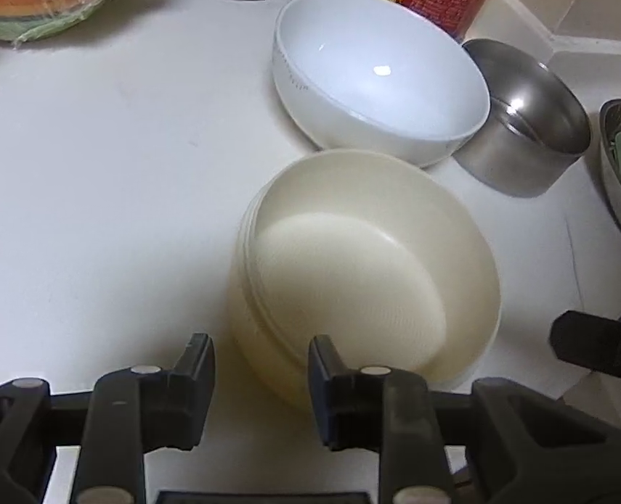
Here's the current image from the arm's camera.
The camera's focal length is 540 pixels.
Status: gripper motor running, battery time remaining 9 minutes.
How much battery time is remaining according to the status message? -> 9 minutes
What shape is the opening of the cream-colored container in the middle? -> The opening is round.
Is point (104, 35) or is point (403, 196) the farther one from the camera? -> point (104, 35)
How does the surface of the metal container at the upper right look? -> It looks smooth and shiny, with a bright reflection of light on it.
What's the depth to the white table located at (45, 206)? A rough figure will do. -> 24 centimeters
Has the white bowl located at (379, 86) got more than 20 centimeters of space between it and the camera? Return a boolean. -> true
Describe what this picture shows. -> A black gripper is held over a white surface with several empty containers on it, along with parts of other items at the edges.
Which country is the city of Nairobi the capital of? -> Nairobi is the capital of Kenya.
